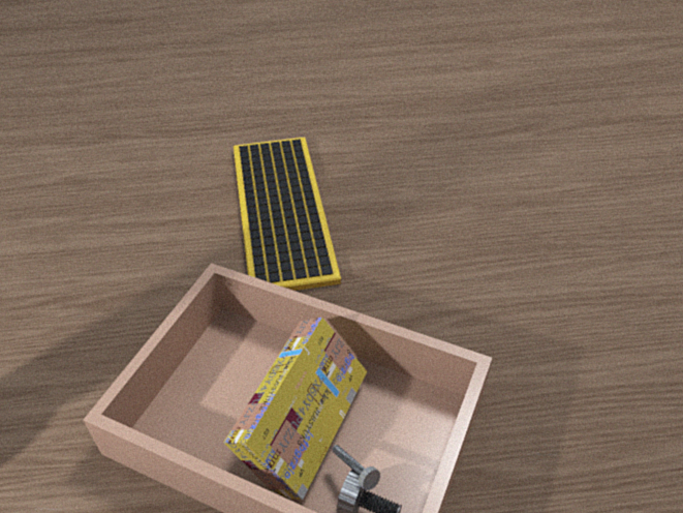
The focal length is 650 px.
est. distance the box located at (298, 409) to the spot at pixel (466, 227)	45.1 cm
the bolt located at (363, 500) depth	67.7 cm
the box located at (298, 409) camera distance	70.6 cm
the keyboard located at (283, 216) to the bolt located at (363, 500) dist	48.1 cm
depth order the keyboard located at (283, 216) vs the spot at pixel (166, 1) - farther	the spot at pixel (166, 1)
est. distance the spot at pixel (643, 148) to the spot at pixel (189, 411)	89.3 cm
